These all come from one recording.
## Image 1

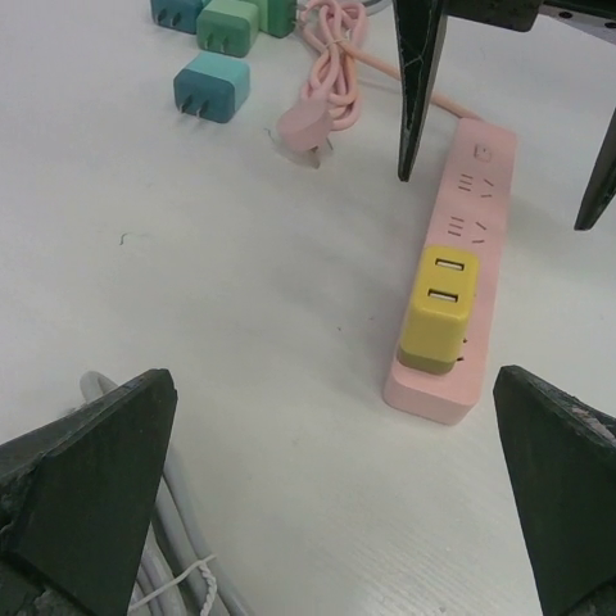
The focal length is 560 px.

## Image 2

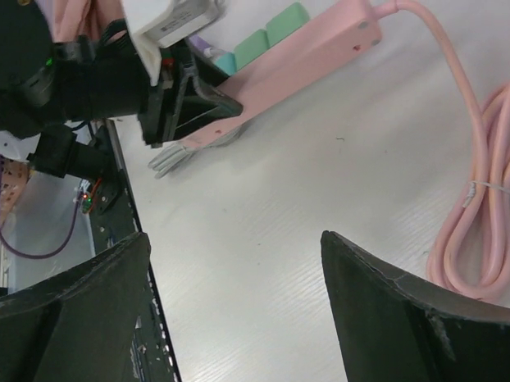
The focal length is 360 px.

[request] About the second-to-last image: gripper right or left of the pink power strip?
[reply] left
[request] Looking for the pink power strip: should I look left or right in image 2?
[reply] right
